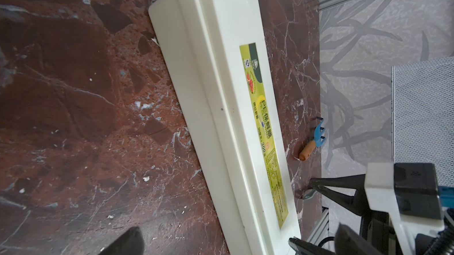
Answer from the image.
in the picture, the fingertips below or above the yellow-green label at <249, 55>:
below
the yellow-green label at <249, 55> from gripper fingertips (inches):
6
